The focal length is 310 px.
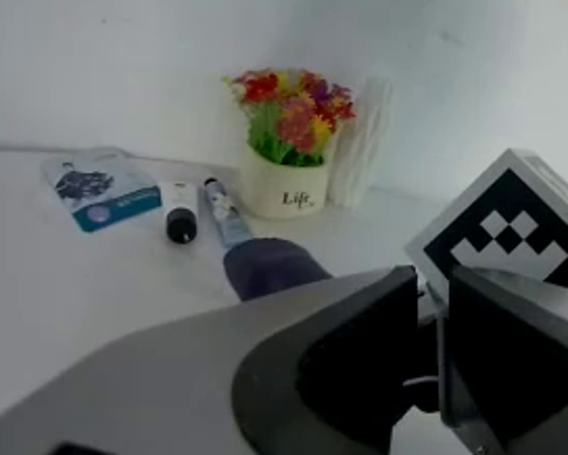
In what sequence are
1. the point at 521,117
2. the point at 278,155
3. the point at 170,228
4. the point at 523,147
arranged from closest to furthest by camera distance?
the point at 170,228
the point at 278,155
the point at 521,117
the point at 523,147

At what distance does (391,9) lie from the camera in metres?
0.382

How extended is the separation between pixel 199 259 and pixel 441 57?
0.472 m

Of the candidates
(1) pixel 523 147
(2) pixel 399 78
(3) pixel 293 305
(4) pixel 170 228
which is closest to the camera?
(3) pixel 293 305

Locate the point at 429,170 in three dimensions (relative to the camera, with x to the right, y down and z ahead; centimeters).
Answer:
(28.0, -10.3, 58.0)

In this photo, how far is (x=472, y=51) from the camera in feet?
1.414

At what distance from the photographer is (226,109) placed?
0.461m

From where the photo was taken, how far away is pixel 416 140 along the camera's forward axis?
534mm

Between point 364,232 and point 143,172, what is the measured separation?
0.314 metres

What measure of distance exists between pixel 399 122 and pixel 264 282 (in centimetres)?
40.1

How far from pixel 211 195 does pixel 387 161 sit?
12.09 inches

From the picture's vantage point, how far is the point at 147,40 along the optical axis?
0.393 m

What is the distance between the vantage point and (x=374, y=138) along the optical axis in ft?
1.402

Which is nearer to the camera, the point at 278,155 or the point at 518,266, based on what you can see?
the point at 518,266

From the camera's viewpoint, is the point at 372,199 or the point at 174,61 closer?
the point at 174,61

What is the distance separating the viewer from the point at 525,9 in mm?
378

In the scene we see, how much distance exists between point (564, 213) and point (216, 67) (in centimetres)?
44.6

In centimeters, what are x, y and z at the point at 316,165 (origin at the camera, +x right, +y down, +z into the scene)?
(4.1, -8.2, 43.7)

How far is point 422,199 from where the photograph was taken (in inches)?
22.80

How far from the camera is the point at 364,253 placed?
427 mm

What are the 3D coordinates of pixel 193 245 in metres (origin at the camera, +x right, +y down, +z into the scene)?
(-0.099, 0.021, 0.384)

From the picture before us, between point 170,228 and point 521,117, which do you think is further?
point 521,117

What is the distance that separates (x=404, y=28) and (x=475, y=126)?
0.889ft
